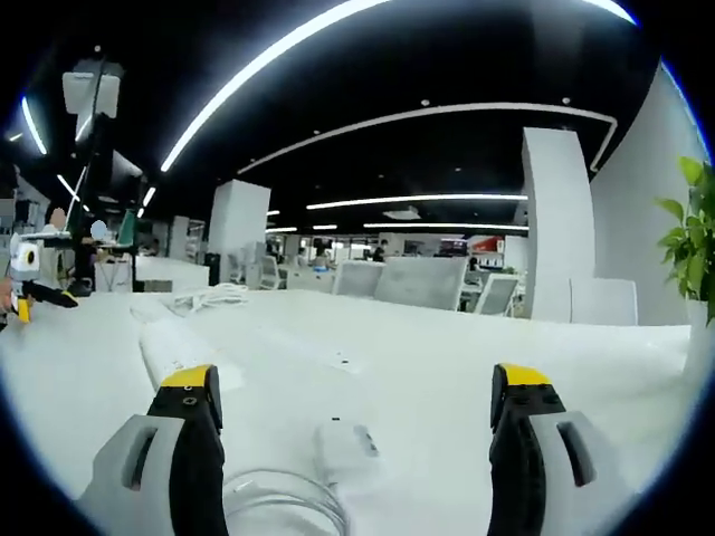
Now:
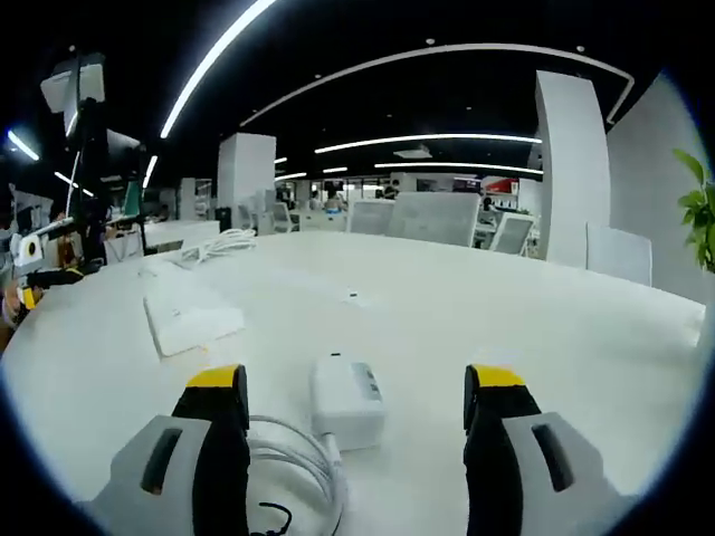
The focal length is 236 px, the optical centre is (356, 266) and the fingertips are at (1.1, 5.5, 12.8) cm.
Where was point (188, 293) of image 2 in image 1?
[182, 342]
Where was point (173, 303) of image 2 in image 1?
[168, 350]
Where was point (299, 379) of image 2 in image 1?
[300, 437]
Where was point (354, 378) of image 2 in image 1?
[356, 440]
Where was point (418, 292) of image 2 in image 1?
[405, 359]
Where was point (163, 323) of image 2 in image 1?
[158, 369]
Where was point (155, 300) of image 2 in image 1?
[149, 344]
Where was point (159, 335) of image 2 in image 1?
[156, 381]
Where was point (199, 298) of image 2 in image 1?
[194, 350]
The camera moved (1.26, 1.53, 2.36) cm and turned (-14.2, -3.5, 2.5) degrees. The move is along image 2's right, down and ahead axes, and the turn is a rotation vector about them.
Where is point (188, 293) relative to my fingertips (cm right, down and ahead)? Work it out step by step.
In image 1: (182, 342)
Lens distortion: too large to triangulate
Estimated depth ≈ 22.7 cm
Right of the camera ≈ -20.0 cm
Down from the camera ≈ 3.2 cm
From the fingertips = (right, down, depth) − fingertips = (-20.0, 3.2, 22.7) − (1.1, 5.5, 12.8) = (-21.1, -2.3, 9.9) cm
Would the fingertips close on that exact spot? no
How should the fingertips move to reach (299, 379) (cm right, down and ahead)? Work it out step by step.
In image 1: (300, 437)
Lens distortion: too large to triangulate
Estimated depth ≈ 16.1 cm
Right of the camera ≈ -4.3 cm
Down from the camera ≈ 8.6 cm
From the fingertips = (right, down, depth) − fingertips = (-4.3, 8.6, 16.1) − (1.1, 5.5, 12.8) = (-5.4, 3.1, 3.3) cm
Would the fingertips close on that exact spot? no
